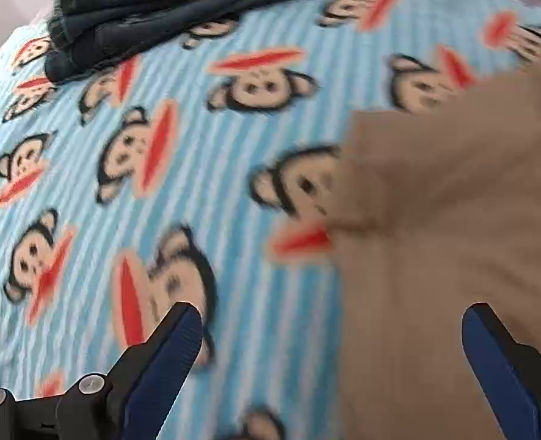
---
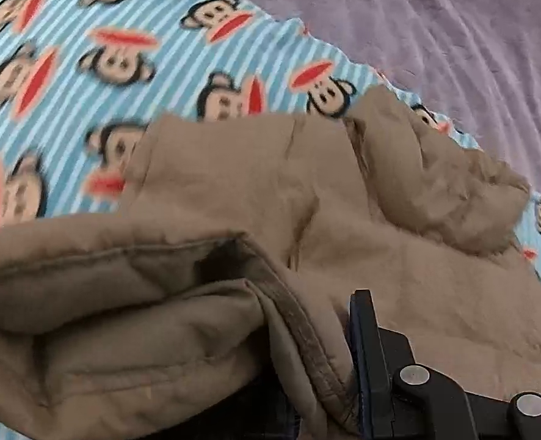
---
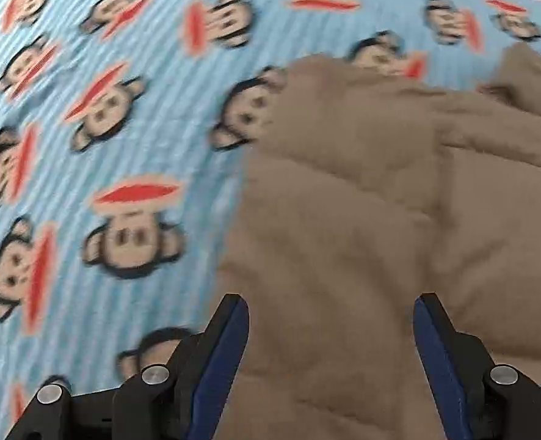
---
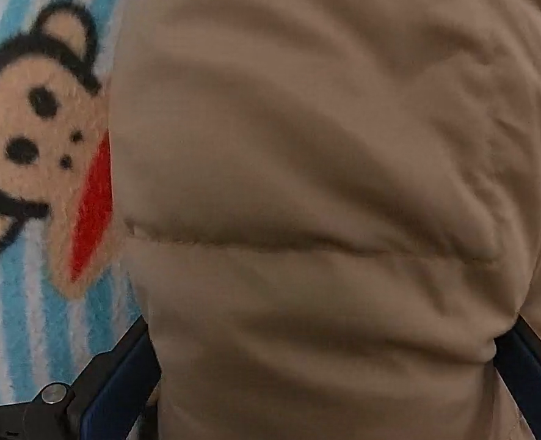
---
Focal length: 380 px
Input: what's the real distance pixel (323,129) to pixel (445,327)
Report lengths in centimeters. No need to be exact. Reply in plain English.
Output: I get 5 centimeters.
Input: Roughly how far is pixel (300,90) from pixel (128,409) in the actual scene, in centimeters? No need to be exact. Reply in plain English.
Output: Somewhere around 8 centimeters.
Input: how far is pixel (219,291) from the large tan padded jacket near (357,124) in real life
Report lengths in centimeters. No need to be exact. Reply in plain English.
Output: Around 4 centimeters, point to point.
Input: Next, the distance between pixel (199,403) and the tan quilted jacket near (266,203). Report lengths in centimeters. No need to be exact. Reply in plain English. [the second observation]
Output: I get 23 centimeters.
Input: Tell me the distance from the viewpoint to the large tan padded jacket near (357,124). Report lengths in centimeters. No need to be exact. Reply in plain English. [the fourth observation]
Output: Roughly 6 centimeters.
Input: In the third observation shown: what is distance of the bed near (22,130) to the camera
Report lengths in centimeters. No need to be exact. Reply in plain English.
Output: I'd estimate 29 centimeters.
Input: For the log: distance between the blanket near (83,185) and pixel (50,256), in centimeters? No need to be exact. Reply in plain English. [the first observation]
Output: Around 6 centimeters.
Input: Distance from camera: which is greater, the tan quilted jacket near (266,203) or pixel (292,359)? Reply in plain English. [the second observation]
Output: It would be the tan quilted jacket near (266,203).
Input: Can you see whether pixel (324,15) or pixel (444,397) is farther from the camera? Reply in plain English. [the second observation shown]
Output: Pixel (324,15) is further away.
